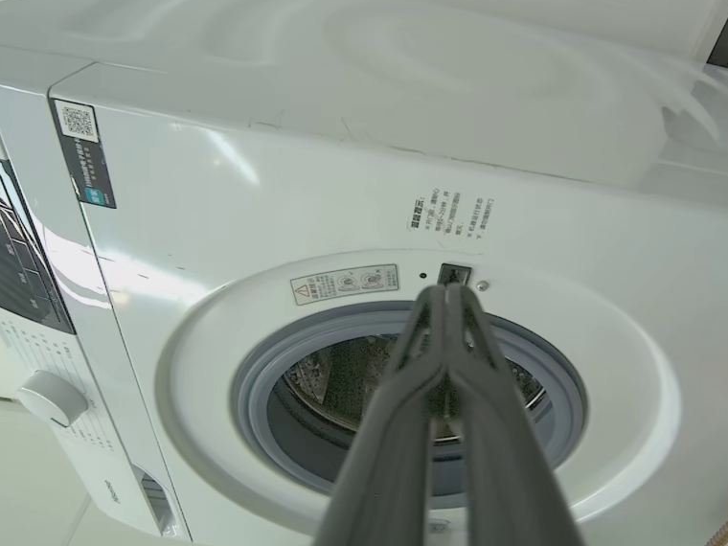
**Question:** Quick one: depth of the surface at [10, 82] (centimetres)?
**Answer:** Relative to the camera, the surface at [10, 82] sits at a depth of 28.0 centimetres.

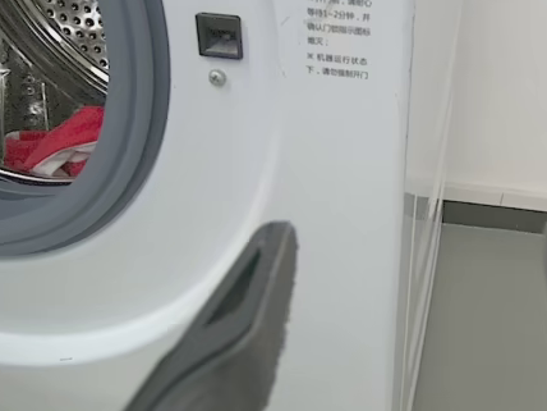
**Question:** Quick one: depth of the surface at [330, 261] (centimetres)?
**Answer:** Relative to the camera, the surface at [330, 261] sits at a depth of 36.1 centimetres.

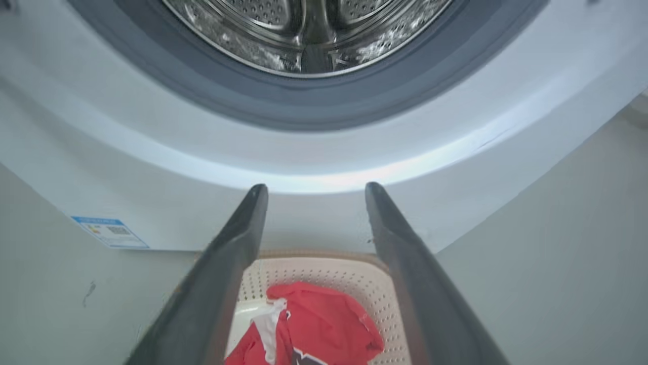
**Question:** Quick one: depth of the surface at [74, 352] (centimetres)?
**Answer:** Relative to the camera, the surface at [74, 352] sits at a depth of 35.4 centimetres.

